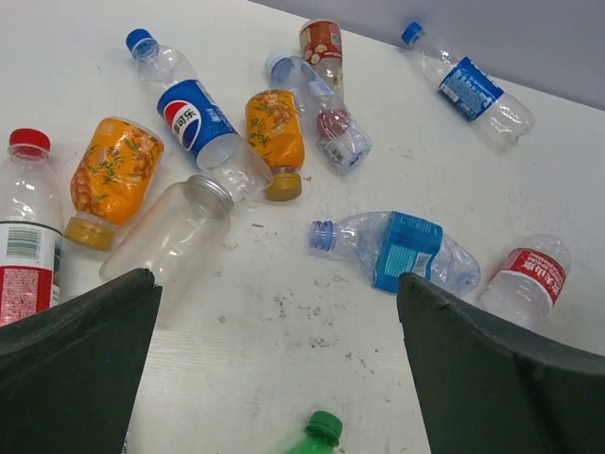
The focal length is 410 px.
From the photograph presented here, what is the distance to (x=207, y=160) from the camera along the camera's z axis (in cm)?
41.0

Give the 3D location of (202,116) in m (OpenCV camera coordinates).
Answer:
(-0.101, -0.111, 0.412)

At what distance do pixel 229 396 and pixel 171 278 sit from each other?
12.3cm

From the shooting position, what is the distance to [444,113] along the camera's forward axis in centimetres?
62.7

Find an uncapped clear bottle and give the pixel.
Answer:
[174, 227]

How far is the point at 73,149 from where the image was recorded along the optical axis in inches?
16.26

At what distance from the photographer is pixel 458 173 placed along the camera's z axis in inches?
22.99

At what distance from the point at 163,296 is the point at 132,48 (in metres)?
0.278

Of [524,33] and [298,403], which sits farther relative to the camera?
[524,33]

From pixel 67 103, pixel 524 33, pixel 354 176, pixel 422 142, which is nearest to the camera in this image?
pixel 67 103

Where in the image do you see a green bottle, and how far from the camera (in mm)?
(320, 433), 357 mm

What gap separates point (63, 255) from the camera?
37.0 centimetres

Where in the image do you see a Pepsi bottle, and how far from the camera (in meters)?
(188, 113), 0.412 meters

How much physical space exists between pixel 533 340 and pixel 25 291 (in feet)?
1.088

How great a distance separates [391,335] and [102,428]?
1.248 feet

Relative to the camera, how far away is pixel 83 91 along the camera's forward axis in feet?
1.455

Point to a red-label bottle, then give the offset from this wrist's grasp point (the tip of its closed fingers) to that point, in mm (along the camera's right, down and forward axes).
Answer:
(18, 246), offset (-209, -4, 157)

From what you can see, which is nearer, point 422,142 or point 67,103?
point 67,103

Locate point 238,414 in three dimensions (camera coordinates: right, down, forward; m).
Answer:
(-0.058, 0.170, 0.366)

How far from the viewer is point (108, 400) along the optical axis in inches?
4.22

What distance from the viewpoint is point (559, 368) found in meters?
0.064
